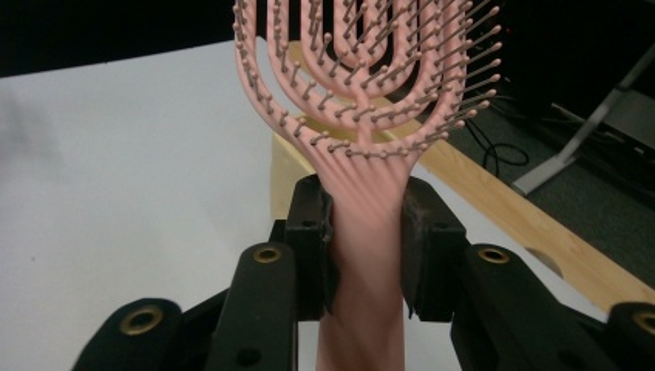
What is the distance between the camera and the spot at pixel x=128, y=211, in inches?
Around 12.3 inches.

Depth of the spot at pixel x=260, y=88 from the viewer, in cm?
Somewhere near 8.3 centimetres.

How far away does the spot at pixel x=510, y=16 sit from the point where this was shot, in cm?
Looks like 168.3 centimetres.

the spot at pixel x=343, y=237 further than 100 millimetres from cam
No.

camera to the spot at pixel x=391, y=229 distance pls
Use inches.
3.4 inches from the camera.

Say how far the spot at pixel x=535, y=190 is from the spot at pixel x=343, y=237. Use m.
I'd say 1.615 metres.

